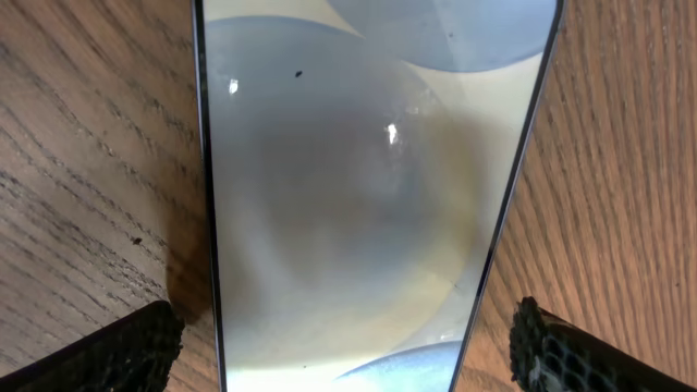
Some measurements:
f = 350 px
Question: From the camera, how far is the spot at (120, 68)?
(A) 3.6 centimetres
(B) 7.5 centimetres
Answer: (B) 7.5 centimetres

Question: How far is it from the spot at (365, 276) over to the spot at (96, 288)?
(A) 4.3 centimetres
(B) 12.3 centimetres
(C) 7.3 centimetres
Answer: (C) 7.3 centimetres

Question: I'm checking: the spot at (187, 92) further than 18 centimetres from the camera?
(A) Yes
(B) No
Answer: (B) No

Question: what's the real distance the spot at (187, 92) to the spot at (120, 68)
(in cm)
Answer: 1.4 centimetres

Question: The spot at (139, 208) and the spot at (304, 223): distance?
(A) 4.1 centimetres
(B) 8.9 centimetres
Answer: (A) 4.1 centimetres

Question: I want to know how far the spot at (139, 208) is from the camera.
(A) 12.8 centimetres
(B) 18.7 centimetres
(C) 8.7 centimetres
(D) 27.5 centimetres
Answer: (C) 8.7 centimetres

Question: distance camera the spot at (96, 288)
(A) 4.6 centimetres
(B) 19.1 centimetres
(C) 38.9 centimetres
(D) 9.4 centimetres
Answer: (D) 9.4 centimetres

